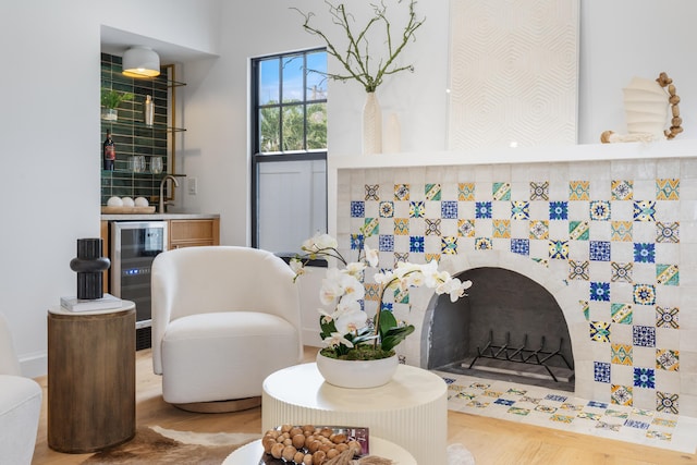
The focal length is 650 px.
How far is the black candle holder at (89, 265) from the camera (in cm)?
272.1
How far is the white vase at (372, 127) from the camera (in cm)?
400.8
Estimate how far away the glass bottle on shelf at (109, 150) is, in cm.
467.6
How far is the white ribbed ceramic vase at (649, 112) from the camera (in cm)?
320.5
